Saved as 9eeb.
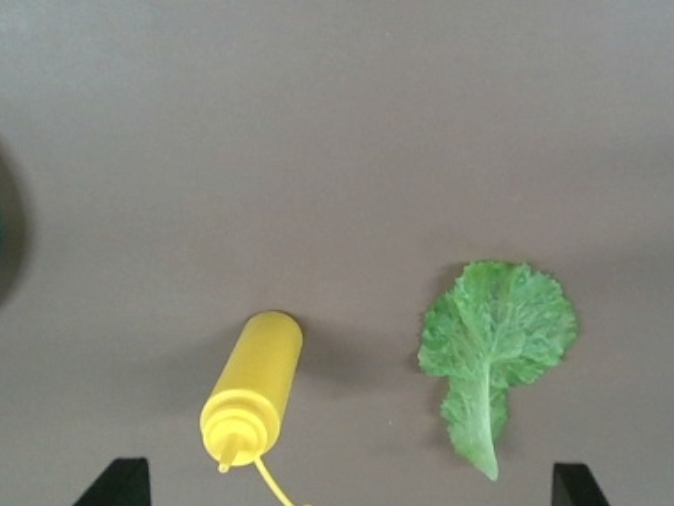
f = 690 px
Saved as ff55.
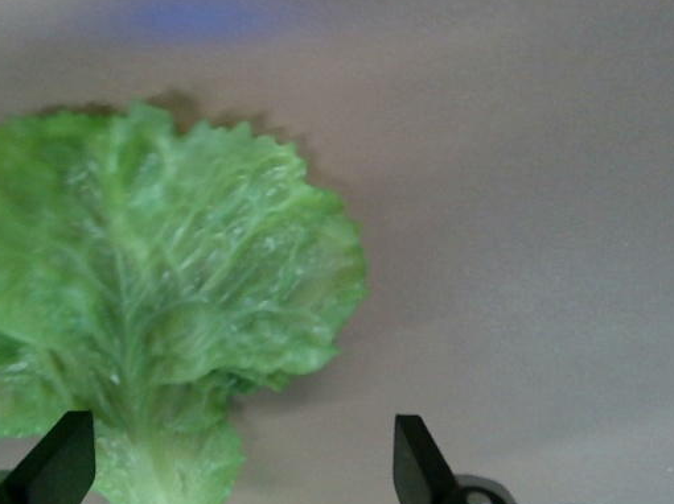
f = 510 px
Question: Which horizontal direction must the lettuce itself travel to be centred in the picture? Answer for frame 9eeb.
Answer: left

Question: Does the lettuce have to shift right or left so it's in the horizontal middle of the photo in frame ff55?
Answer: right

